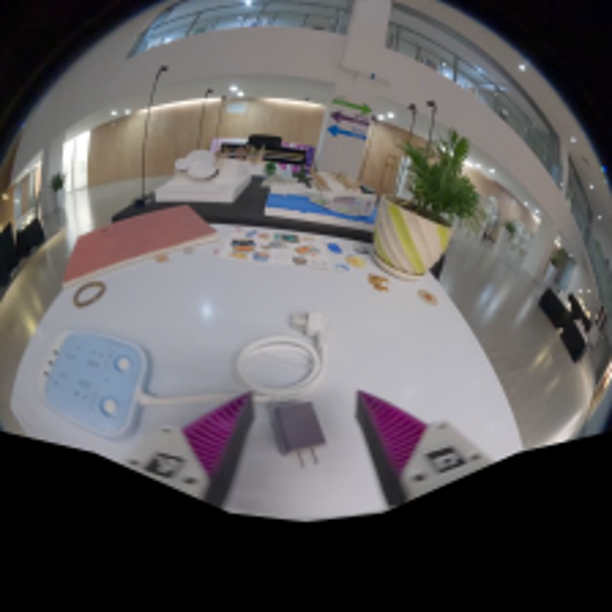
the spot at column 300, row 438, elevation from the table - 23 millimetres
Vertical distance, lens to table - 220 millimetres
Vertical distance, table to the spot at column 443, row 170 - 265 millimetres
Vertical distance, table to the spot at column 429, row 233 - 133 millimetres
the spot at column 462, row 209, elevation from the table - 205 millimetres
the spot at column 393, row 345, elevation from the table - 0 millimetres
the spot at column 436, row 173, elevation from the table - 253 millimetres
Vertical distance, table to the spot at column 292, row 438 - 22 millimetres
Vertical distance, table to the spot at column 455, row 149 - 338 millimetres
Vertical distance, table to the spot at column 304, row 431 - 23 millimetres
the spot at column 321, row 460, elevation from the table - 0 millimetres
